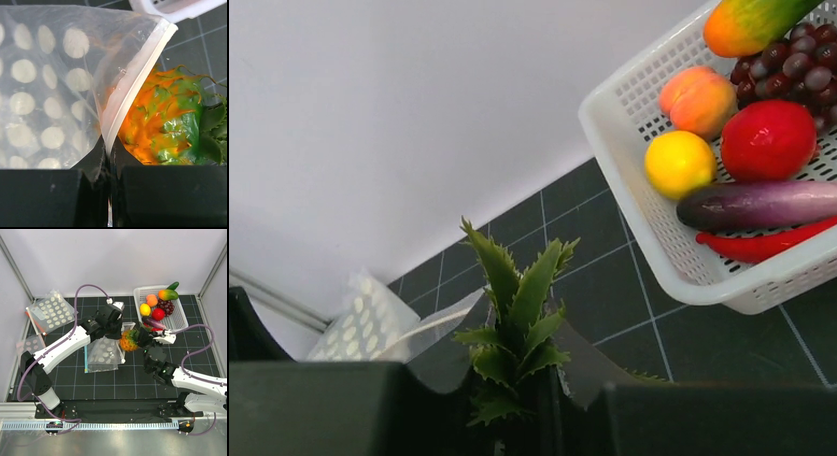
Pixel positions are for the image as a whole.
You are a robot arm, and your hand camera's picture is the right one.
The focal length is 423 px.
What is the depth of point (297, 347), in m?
0.85
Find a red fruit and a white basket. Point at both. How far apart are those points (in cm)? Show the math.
Red fruit: at (767, 140), depth ≈ 35.7 cm
White basket: at (619, 184), depth ≈ 38.4 cm
Gap across the image ≈ 12.6 cm
Depth gap = 38.4 - 35.7 = 2.7 cm
Distance = √(gap across the image² + depth gap²) = √(12.6² + 2.7²) = 12.9 cm
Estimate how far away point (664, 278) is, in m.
0.30
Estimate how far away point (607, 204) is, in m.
0.54
